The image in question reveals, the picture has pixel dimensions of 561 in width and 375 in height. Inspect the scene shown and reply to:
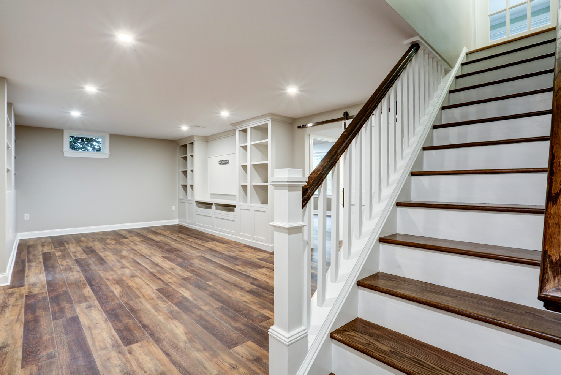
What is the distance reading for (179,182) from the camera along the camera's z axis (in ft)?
24.4

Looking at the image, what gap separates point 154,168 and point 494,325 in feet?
24.1

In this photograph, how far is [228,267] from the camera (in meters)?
3.68

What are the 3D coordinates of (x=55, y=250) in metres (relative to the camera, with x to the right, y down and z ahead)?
(-3.73, 1.05, 4.62)

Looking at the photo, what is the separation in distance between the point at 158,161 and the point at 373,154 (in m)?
6.56

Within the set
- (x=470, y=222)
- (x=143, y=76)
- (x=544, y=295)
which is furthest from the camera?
(x=143, y=76)

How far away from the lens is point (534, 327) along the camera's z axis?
3.11ft

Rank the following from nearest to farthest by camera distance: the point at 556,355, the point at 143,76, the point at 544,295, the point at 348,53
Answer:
the point at 544,295
the point at 556,355
the point at 348,53
the point at 143,76

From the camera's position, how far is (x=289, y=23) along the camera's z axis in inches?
79.9

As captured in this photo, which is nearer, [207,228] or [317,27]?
[317,27]

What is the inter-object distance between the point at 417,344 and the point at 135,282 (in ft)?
9.76

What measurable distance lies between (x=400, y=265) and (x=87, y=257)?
4.55 meters

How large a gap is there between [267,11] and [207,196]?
5.35 meters

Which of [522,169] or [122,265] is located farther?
[122,265]

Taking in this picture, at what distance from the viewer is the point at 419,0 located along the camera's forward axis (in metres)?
2.10

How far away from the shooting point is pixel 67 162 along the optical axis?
595cm

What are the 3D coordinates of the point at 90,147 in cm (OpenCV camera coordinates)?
(-426, -88, 627)

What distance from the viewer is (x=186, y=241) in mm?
5360

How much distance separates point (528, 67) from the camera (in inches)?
96.3

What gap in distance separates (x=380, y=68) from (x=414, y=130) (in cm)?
101

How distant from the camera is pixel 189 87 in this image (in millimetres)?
3344

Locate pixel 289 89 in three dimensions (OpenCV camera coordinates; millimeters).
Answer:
(108, -1198, 3416)
